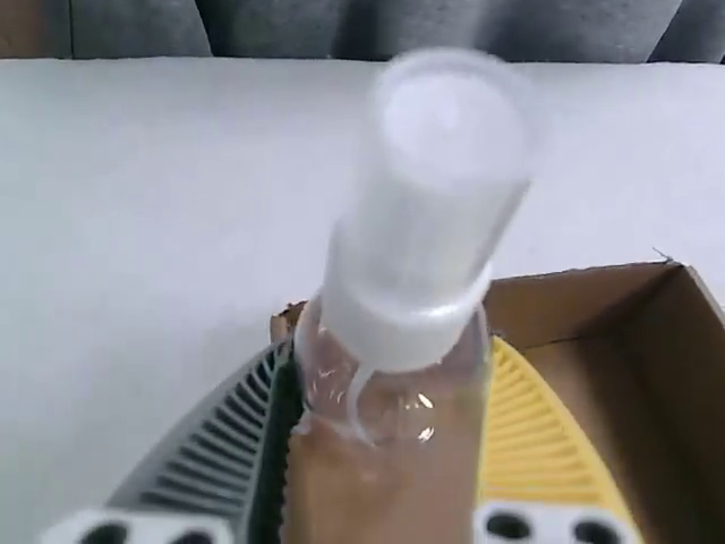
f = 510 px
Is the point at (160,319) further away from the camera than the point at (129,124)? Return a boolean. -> false
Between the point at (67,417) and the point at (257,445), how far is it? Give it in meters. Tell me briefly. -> The 3D distance between the point at (257,445) and the point at (67,417) comes to 0.16 metres.
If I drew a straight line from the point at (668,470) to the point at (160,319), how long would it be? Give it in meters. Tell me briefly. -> distance from the point at (668,470) to the point at (160,319) is roughly 0.24 metres
